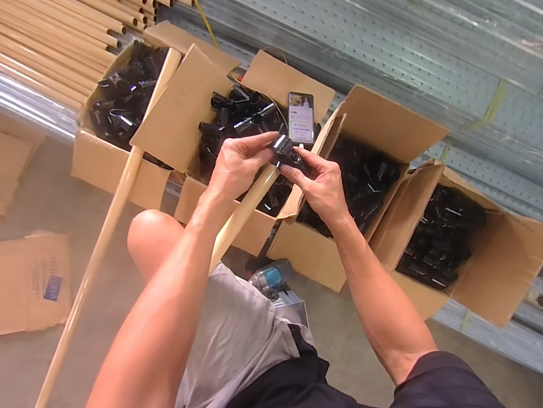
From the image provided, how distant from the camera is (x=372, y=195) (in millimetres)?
725

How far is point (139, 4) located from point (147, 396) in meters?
1.109

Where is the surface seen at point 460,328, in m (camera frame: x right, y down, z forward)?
(0.628, 0.415, 0.771)

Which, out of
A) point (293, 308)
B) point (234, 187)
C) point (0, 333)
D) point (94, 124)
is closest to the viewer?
point (234, 187)

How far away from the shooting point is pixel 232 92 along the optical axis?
670 mm

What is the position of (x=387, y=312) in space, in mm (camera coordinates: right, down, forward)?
(171, 160, 342)

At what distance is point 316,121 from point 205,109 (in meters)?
0.314

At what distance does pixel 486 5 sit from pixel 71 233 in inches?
57.29

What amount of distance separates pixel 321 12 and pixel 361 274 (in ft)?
2.717

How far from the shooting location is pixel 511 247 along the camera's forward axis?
2.099ft

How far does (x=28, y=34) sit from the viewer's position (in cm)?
79.1

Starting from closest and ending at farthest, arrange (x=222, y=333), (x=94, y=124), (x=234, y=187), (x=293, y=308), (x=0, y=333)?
1. (x=234, y=187)
2. (x=222, y=333)
3. (x=293, y=308)
4. (x=94, y=124)
5. (x=0, y=333)

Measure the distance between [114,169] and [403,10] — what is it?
38.73 inches

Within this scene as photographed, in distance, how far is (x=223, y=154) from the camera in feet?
1.132

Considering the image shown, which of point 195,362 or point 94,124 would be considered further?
point 94,124

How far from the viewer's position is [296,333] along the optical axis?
18.37 inches

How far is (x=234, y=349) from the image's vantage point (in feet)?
1.249

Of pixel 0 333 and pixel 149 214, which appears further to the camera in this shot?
pixel 0 333

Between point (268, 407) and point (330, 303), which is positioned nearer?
point (268, 407)

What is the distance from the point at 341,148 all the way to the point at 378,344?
49.2 centimetres

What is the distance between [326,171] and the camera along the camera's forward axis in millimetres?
374

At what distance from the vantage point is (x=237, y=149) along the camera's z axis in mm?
348

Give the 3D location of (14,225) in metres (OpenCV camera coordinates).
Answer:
(-0.897, 0.074, 0.808)
